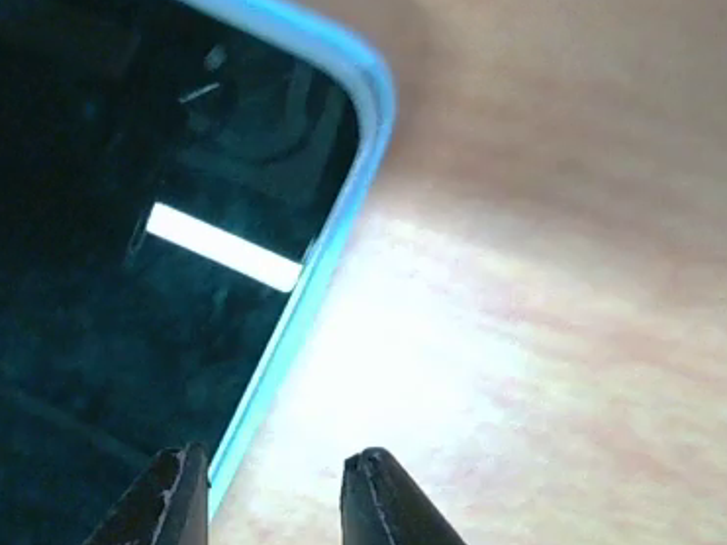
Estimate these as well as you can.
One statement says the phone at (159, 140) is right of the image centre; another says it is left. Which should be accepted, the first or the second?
the second
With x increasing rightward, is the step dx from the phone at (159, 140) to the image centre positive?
yes
